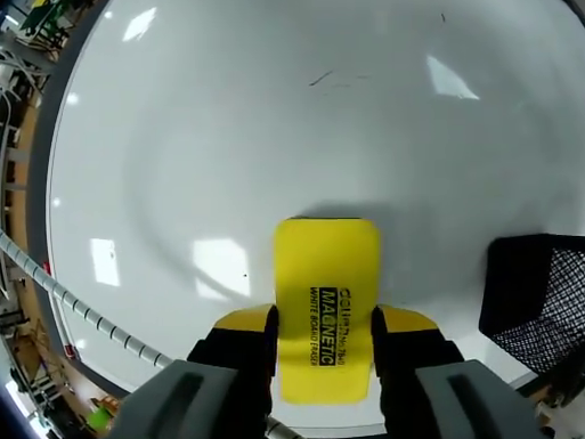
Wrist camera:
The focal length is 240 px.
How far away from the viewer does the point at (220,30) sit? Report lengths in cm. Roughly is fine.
14

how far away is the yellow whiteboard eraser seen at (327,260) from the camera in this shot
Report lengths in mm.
107

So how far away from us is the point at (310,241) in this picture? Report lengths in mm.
108

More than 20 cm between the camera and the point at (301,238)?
No

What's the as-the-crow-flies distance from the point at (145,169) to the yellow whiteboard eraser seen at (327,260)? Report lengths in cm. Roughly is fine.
15

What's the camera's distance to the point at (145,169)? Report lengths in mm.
154

